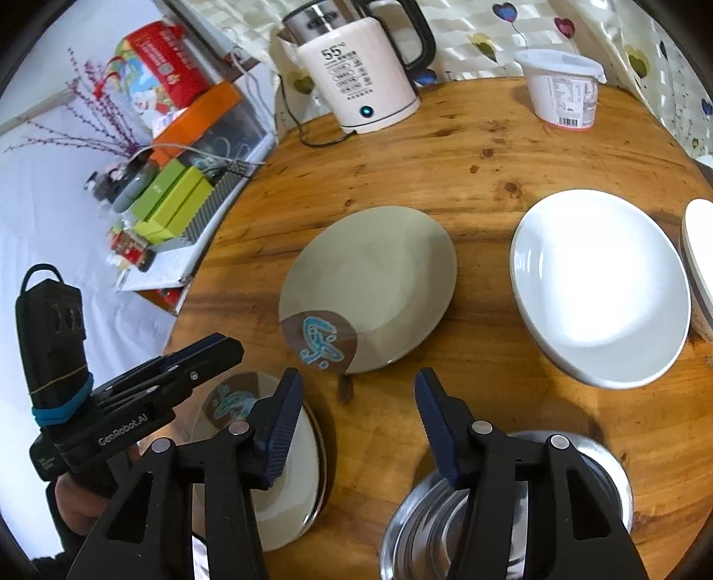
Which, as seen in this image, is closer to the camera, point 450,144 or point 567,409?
point 567,409

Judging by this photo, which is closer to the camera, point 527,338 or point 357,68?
point 527,338

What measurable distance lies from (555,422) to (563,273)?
8.6cm

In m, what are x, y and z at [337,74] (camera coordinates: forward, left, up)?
(0.284, 0.026, 0.318)

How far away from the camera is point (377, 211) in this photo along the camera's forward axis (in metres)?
0.24

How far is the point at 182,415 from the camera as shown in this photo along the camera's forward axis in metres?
0.26

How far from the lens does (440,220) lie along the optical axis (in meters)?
0.22

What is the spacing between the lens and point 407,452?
15.1cm

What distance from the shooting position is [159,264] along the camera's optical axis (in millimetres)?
549

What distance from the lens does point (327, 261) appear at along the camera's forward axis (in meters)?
0.24

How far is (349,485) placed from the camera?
154 mm

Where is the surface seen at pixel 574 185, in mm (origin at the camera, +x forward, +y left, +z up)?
(174, -200, 107)

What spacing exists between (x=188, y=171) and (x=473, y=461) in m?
0.64

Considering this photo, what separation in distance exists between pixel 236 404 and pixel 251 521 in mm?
185

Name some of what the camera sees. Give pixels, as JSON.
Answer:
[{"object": "white bowl", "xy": [601, 285]}, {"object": "steel bowl", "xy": [597, 468]}]

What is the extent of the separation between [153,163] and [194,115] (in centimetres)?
14.2

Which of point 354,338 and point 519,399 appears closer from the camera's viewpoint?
point 519,399

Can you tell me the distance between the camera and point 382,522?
0.435 ft
